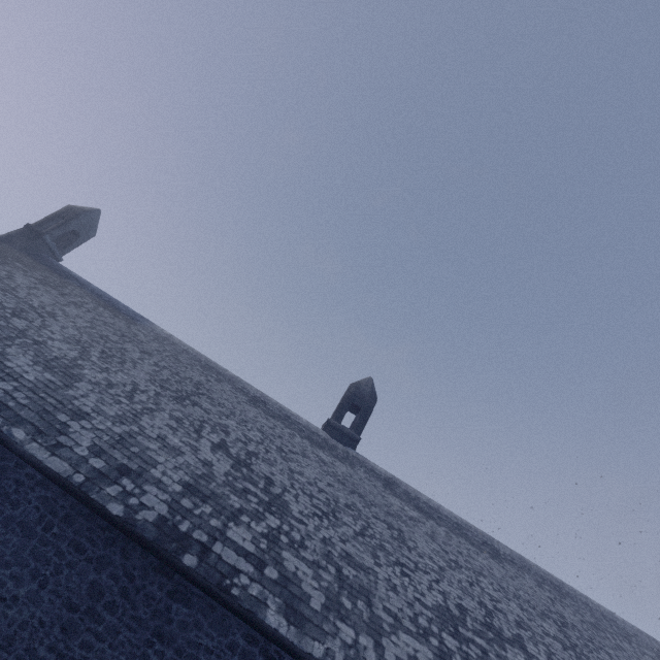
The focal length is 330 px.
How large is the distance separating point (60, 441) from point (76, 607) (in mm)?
3604

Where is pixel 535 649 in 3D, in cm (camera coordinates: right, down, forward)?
(626, 971, 1004)

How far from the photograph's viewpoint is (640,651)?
12789 mm

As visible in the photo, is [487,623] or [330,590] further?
[487,623]

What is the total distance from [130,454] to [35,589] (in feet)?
9.83

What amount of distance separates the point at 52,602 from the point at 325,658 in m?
5.53

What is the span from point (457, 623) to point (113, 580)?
9.09 meters

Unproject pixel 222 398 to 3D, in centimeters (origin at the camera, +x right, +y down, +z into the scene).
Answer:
(-458, 292, 1404)

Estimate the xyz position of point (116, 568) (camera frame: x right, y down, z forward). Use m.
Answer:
(-4.47, 4.99, 6.90)

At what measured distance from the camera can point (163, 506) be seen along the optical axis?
26.2 feet

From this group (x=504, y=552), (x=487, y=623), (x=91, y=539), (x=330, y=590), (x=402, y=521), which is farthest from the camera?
(x=504, y=552)

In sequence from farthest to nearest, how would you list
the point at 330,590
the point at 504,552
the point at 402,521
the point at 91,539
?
1. the point at 504,552
2. the point at 402,521
3. the point at 330,590
4. the point at 91,539

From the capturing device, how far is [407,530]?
40.7 ft

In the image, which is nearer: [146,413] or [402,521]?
[146,413]

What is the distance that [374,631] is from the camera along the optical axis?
7.89 metres

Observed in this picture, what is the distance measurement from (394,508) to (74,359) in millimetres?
13065

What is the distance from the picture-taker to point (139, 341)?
14664mm

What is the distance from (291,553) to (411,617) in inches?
145

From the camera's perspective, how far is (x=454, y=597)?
1033 centimetres

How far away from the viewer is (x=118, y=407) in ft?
33.5

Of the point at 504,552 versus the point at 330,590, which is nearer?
the point at 330,590

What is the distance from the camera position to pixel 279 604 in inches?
287

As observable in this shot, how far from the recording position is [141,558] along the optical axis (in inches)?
278
